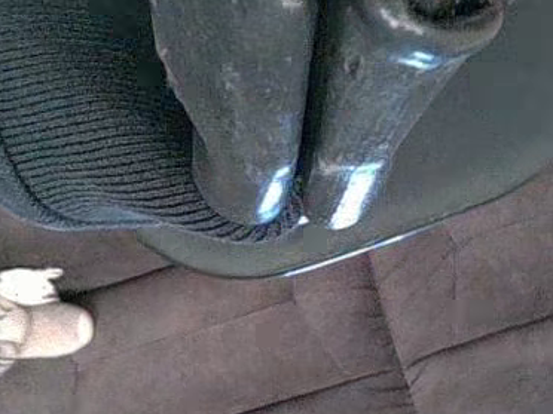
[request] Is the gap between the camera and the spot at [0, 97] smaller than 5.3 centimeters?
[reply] No.
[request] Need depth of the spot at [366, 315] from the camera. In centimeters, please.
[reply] 104.3 centimeters.
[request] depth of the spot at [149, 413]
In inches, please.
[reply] 39.9 inches.
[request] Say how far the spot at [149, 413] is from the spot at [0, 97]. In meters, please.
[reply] 1.006 meters.
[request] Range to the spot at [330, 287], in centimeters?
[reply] 103.6 centimeters.
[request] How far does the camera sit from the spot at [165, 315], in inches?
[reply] 40.0 inches.
